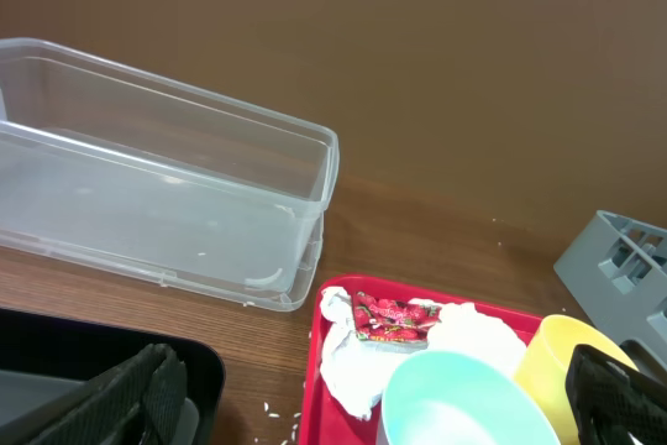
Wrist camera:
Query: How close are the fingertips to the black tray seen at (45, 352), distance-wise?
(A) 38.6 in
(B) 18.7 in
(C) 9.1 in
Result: C
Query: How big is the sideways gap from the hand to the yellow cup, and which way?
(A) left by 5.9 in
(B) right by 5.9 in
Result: B
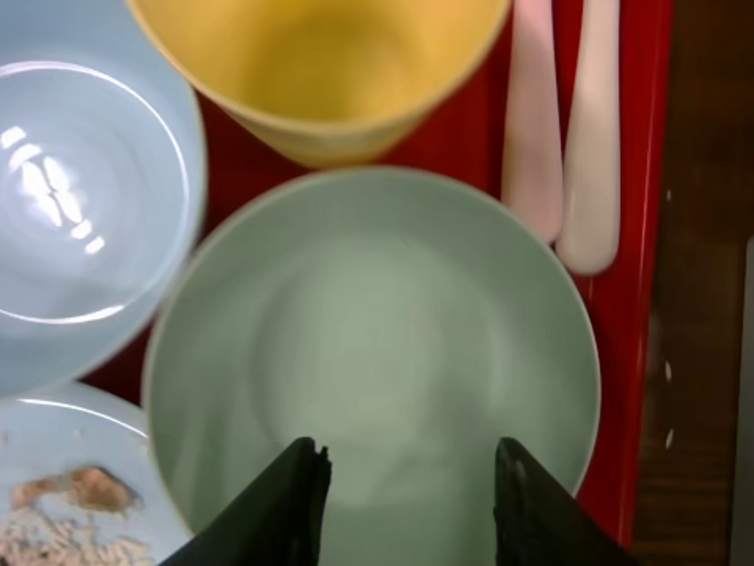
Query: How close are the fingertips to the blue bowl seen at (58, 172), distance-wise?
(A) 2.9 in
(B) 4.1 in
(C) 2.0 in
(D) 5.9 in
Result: D
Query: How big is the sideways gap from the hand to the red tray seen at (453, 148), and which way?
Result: Right by 0.6 in
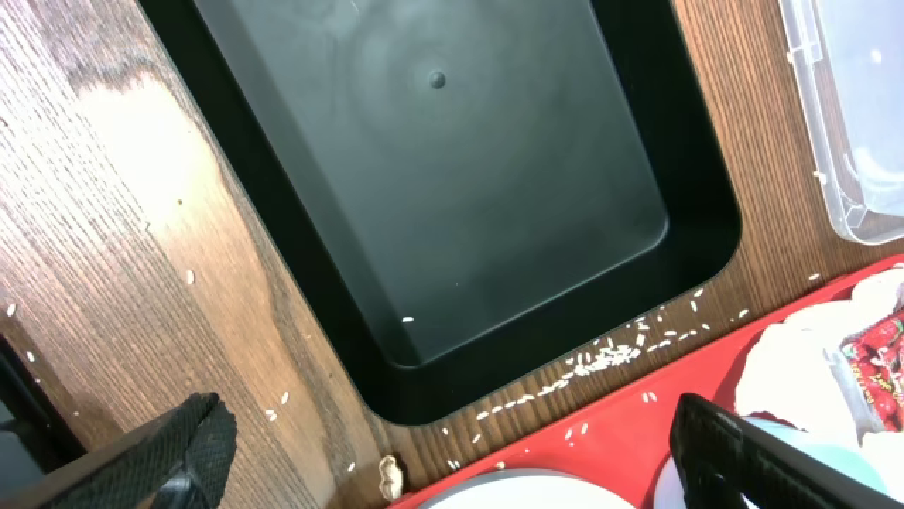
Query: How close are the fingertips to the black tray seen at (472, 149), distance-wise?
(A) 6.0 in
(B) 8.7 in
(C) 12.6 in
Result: A
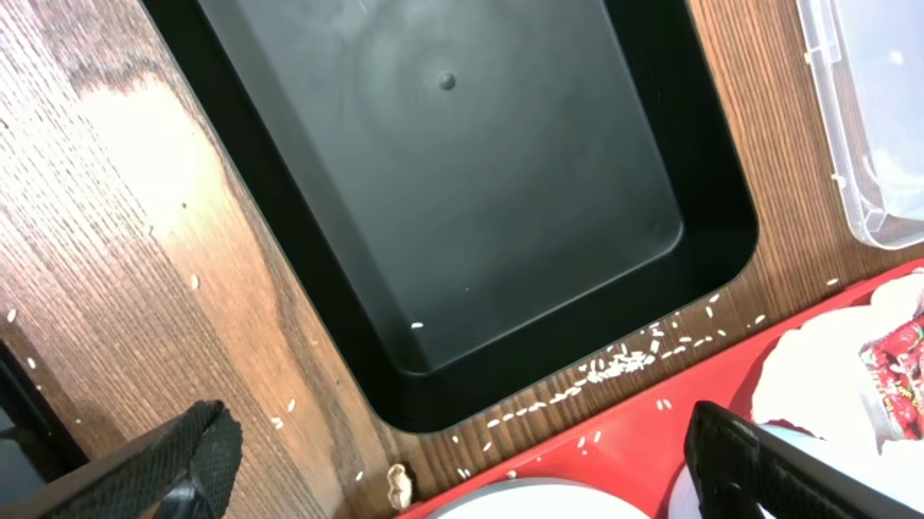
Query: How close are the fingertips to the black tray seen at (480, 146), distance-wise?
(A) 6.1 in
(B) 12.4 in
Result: A
